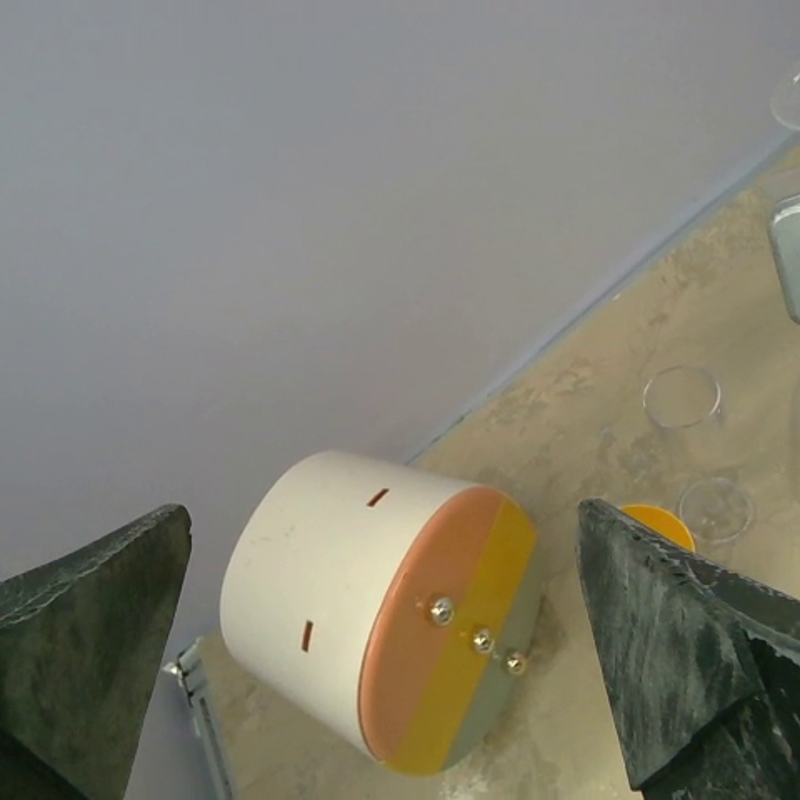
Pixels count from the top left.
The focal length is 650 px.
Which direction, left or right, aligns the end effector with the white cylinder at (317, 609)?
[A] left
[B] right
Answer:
[A] left
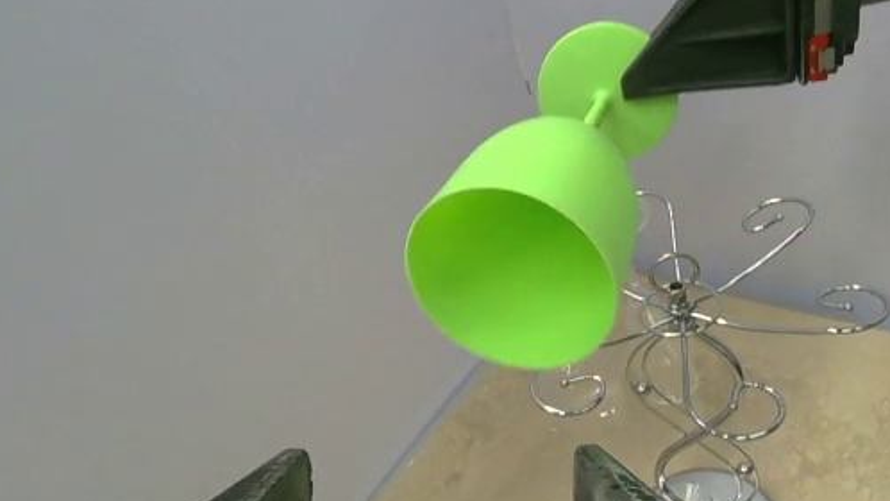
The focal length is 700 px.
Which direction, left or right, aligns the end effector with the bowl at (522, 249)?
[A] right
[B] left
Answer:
[A] right
